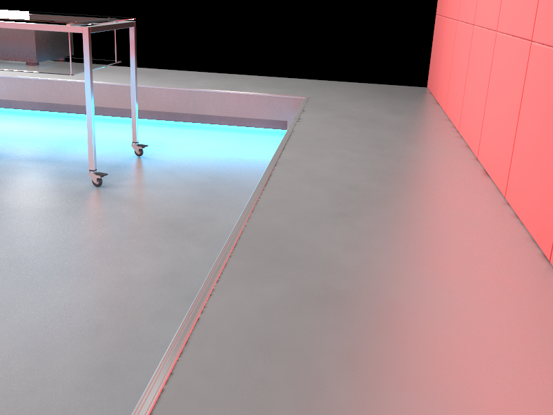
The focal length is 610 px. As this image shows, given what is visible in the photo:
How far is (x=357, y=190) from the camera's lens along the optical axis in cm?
198

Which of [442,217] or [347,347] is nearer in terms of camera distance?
[347,347]

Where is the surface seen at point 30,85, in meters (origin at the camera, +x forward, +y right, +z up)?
(3.85, -1.55, 0.77)

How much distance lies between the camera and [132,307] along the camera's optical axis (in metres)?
1.71

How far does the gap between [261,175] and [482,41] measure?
1.17m

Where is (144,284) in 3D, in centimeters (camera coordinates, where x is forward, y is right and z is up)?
(184, -39, -23)

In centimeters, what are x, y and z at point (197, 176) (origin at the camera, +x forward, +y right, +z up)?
(289, -37, 15)

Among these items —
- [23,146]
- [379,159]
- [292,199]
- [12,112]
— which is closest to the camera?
[292,199]

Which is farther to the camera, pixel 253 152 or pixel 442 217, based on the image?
pixel 253 152

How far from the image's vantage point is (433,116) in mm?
3282

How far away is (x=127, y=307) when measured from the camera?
1711 mm

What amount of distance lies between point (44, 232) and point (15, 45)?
0.99m

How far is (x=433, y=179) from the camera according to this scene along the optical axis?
7.04ft

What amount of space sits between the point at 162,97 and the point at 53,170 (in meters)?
1.09

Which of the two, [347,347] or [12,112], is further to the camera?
[12,112]

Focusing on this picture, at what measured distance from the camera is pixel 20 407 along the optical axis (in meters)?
1.31

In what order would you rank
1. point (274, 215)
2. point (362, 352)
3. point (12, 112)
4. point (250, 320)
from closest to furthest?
point (362, 352) < point (250, 320) < point (274, 215) < point (12, 112)

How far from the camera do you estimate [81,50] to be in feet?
14.9

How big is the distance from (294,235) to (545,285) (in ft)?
2.00

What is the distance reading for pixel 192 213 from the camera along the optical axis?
7.97 feet

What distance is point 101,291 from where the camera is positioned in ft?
5.87

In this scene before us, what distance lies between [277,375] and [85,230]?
1380mm

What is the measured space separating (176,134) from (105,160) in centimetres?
68
